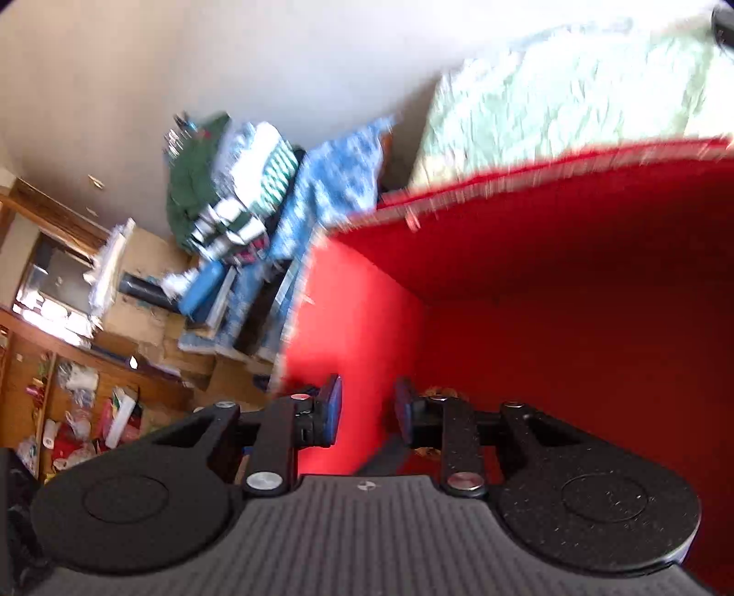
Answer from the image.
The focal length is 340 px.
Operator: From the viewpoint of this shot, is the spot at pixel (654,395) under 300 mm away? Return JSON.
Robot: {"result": true}
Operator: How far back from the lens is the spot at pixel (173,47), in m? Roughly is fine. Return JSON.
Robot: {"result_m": 0.47}
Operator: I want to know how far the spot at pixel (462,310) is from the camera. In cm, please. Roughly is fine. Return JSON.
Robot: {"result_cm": 27}
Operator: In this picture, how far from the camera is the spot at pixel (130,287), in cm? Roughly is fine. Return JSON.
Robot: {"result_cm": 73}
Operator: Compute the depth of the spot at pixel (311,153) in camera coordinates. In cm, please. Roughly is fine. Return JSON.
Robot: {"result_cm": 62}
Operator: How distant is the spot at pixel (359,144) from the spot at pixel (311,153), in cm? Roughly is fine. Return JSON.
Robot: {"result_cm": 14}
